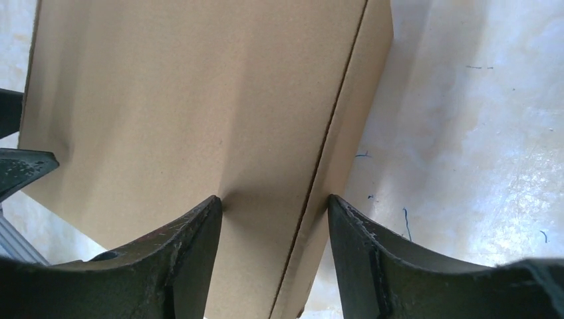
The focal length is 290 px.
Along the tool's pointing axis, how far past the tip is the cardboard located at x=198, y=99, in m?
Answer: 0.050
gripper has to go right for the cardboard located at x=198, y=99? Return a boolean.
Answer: false
